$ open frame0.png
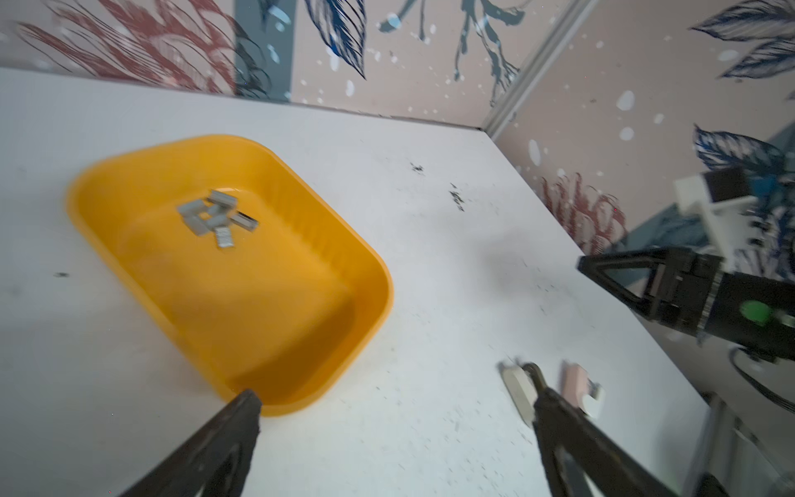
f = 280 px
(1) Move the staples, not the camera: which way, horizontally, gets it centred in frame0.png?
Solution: Right.
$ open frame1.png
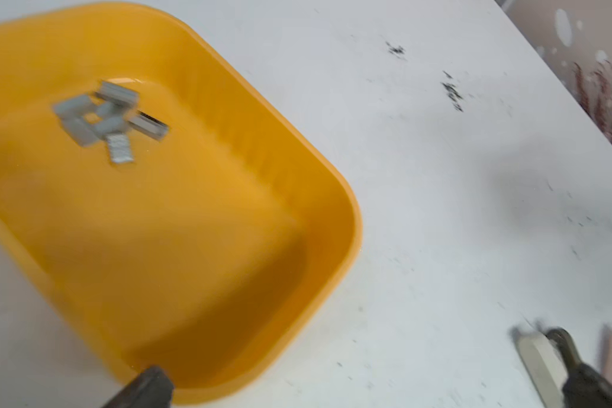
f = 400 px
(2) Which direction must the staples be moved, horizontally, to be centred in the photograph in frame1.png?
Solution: Right.
